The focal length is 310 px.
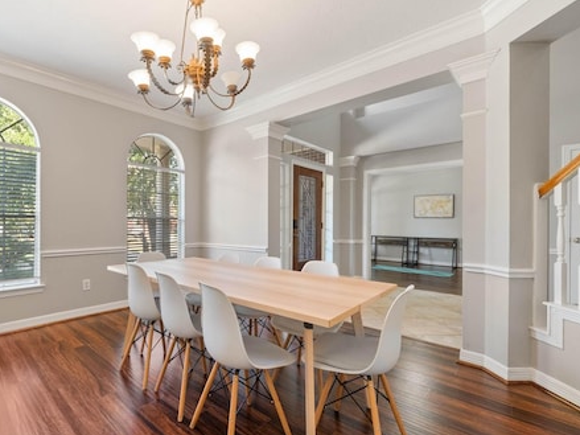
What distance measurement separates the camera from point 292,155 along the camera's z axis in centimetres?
520

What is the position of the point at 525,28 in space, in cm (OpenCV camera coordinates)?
(153, -126, 238)

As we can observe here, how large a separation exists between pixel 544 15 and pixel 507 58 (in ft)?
0.92

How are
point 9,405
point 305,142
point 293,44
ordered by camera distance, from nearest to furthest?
point 9,405 < point 293,44 < point 305,142

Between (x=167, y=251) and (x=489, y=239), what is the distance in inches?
147

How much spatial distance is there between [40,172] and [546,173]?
4.54m

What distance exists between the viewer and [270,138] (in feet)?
13.2

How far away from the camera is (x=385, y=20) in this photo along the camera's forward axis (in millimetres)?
2651

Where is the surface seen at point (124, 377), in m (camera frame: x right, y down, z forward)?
(-1.22, 1.17, 2.08)

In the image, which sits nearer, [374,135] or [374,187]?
[374,135]

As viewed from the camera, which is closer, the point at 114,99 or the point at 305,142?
the point at 114,99

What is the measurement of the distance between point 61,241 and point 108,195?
2.50 feet

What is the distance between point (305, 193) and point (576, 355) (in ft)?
12.7

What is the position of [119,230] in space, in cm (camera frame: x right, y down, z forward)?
(-221, 17, 371)

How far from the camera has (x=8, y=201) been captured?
281 cm

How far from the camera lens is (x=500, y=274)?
8.14 ft

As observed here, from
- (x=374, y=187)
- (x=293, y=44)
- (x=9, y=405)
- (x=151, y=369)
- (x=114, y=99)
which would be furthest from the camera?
(x=374, y=187)

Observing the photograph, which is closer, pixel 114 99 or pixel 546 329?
pixel 546 329

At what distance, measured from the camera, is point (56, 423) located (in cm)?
154

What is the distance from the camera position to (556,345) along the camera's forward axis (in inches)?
89.6

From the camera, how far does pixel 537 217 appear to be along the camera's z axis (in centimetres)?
248

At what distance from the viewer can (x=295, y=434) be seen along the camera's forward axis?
64.7 inches

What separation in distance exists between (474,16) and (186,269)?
2954 mm
